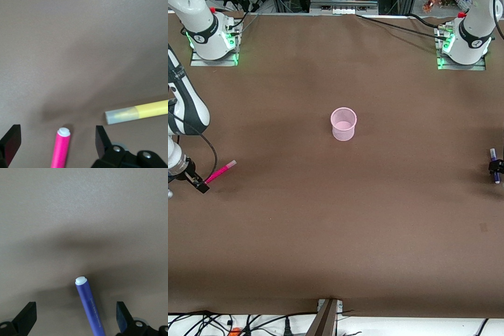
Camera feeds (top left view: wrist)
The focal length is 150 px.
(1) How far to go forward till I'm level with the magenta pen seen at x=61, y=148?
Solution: 0.4 inches.
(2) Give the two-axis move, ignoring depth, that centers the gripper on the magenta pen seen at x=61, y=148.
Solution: 0.1 inches to the right / 1.1 inches down.
